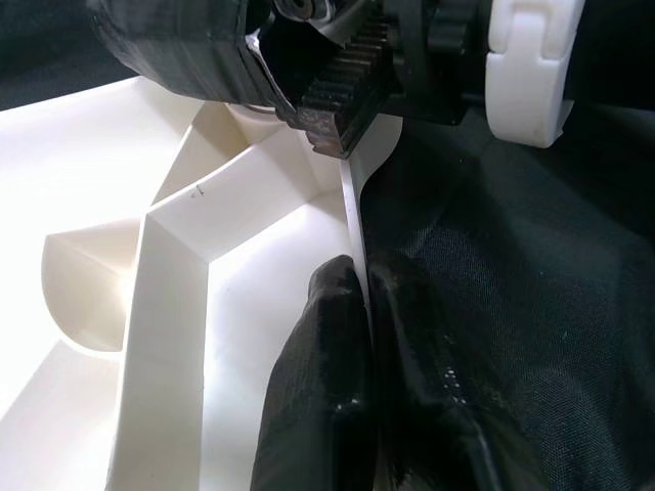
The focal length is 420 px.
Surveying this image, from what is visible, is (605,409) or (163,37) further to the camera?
(605,409)

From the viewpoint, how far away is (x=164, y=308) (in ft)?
0.404

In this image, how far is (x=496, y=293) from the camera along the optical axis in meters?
0.141

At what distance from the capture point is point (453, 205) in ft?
0.519

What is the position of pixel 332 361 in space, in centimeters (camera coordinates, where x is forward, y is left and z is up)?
(6.0, 0.0, -1.7)

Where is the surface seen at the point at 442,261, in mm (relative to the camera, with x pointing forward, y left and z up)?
(150, -40, -6)

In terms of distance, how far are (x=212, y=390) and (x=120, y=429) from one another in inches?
1.54

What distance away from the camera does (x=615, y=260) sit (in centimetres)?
14.1

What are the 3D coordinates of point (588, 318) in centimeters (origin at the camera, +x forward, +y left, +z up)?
(13.3, -8.2, -2.4)

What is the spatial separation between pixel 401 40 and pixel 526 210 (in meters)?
0.100

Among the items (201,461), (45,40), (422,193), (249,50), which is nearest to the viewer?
(249,50)

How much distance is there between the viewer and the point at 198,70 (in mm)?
83

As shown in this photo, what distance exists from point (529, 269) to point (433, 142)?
0.207 feet

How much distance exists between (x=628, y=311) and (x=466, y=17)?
112 mm

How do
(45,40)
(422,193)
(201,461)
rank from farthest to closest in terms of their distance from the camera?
1. (45,40)
2. (422,193)
3. (201,461)

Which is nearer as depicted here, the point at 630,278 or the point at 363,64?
the point at 363,64

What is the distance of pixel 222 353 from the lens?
135 mm

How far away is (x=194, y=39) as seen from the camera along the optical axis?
0.251 feet

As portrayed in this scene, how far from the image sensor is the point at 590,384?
12.3cm

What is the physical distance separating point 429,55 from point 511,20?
0.015 metres

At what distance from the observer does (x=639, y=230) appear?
0.471ft

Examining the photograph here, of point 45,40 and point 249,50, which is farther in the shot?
point 45,40
